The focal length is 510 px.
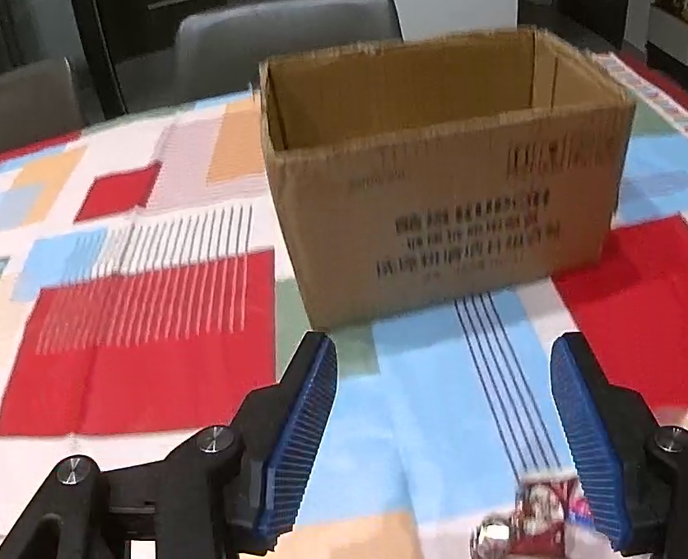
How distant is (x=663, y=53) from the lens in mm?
2021

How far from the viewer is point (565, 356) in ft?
0.34

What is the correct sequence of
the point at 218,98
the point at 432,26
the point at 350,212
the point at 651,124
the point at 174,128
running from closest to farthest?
the point at 350,212 < the point at 651,124 < the point at 174,128 < the point at 218,98 < the point at 432,26

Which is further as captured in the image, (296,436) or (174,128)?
(174,128)

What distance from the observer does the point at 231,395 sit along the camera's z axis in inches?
13.55

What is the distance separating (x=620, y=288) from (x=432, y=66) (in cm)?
23.6

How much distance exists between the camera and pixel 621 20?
2.35 metres

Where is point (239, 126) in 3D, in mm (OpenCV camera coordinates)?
(-142, -194, 633)

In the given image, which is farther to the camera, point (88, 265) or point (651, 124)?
point (651, 124)

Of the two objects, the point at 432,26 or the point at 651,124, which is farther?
the point at 432,26

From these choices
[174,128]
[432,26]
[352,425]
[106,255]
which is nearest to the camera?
[352,425]

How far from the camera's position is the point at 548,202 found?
1.015ft

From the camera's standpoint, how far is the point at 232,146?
0.59 m

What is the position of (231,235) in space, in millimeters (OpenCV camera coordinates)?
(-106, -39, 469)

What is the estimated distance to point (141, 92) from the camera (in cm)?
270.7

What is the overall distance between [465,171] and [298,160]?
97mm

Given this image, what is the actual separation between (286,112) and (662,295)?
335 millimetres

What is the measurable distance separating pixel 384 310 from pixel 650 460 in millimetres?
293

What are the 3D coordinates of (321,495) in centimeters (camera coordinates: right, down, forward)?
(-1.8, 12.9, 28.4)

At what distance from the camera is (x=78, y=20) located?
4.323ft

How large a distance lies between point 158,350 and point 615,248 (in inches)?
15.14

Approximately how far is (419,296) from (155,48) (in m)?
3.53

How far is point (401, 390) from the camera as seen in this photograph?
0.33m
